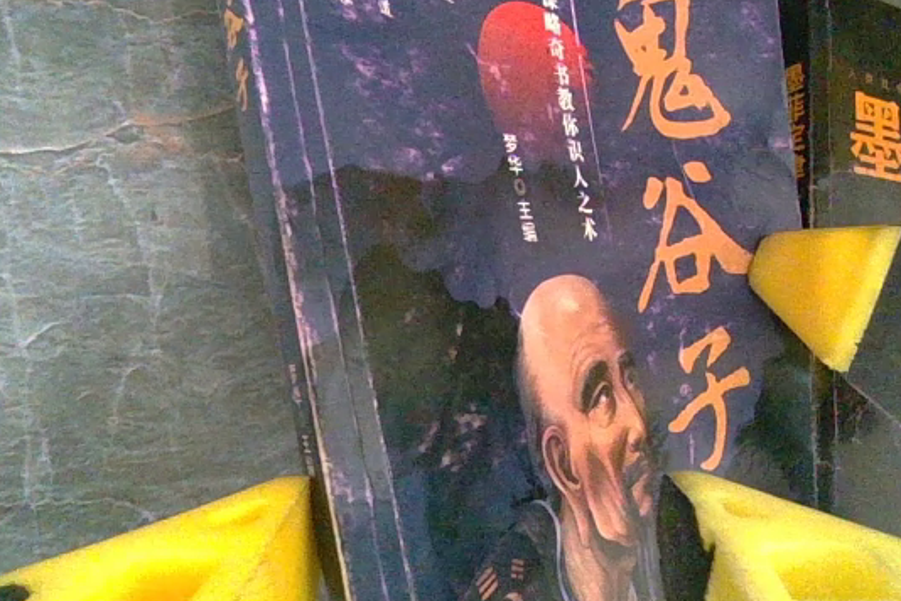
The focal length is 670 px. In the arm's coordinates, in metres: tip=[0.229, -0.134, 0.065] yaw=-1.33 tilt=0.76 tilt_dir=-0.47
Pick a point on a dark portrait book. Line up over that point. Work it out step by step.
Dark portrait book: at (507, 71)
Spot straight below the gripper: (455, 487)
Error right in the picture: about 0.019 m
Error up in the picture: about 0.078 m
Picture right, in the arm's axes = (cos(yaw), sin(yaw)) = (cos(-1.33), sin(-1.33)) = (0.238, -0.971)
Picture up, in the arm's axes = (-sin(yaw), cos(yaw)) = (0.971, 0.238)
Move = error right * picture right + error up * picture up = 0.019 * (0.238, -0.971) + 0.078 * (0.971, 0.238) = (0.080, 0.000) m
New position = tip + move = (0.229, -0.134) + (0.080, 0.000) = (0.309, -0.134) m
Distance to move = sqrt(0.080^2 + 0.000^2) = 0.080 m
Lined up before the move (within 0.02 m)? 0.080 >= 0.02, so no
